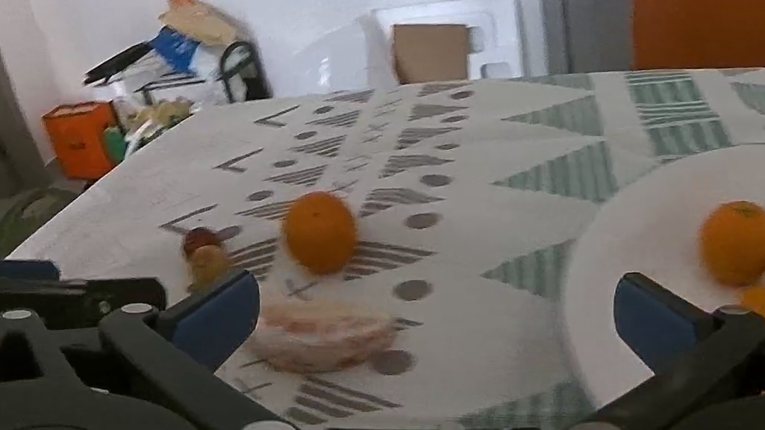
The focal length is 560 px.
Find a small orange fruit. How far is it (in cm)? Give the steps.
Location: (319, 226)
Edge pixels: (298, 199), (343, 266)
Span in pixels = sqrt((343 - 298)^2 + (266 - 199)^2) = 81 px
Real span: about 4.4 cm
Distance from the camera = focal length * real span / span in pixels = 560 * 4.4 / 81 = 30.4 cm
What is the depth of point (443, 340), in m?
0.237
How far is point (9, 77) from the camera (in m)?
2.105
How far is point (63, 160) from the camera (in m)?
2.269
